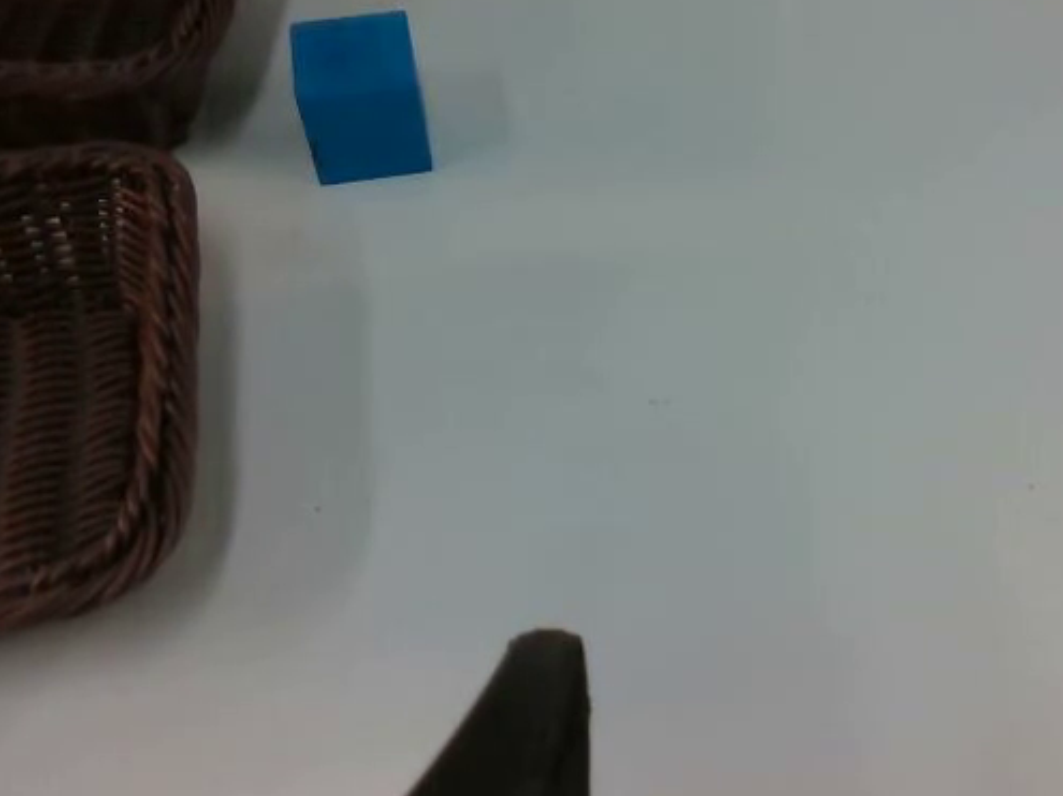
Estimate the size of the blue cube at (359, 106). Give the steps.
Physical span ≈ 6.6 cm
Edges: (348, 18), (369, 178)
Apparent span = √((369 − 348)² + (178 − 18)²) = 161 px
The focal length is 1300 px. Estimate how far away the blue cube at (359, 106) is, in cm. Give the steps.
Distance = focal length × physical span ÷ apparent span = 1300 × 6.6 ÷ 161 = 53.3 cm
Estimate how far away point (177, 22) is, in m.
0.53
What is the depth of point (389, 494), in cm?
46.0
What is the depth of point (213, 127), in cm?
58.8
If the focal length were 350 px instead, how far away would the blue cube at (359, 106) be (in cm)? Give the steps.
Distance = focal length × physical span ÷ apparent span = 350 × 6.6 ÷ 161 = 14.3 cm
